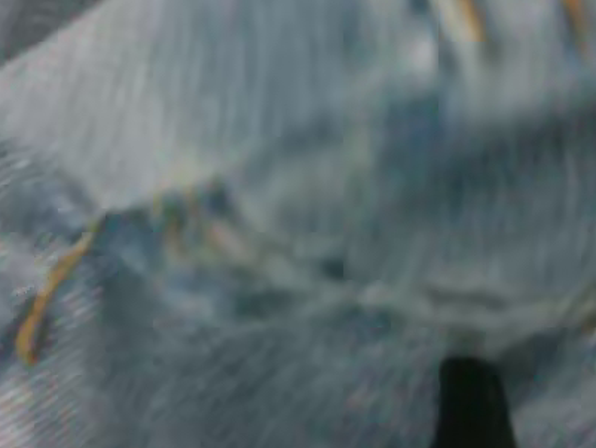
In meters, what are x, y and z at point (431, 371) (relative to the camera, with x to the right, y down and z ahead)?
(0.018, 0.020, 0.125)

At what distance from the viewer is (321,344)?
0.418 ft

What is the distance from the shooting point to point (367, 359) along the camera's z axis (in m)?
0.126

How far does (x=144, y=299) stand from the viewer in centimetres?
13.5

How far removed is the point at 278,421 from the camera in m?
0.128

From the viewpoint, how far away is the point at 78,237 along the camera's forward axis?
0.447ft

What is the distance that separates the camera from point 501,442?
0.330 feet

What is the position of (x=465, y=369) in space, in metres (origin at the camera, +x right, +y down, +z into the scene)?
(0.022, 0.019, 0.119)

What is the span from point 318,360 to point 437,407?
18 mm

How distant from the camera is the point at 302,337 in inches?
5.05

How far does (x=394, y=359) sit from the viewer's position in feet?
0.410

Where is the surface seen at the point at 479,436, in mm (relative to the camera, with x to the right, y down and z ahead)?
(20, 24, 101)

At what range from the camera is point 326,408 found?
0.416 ft
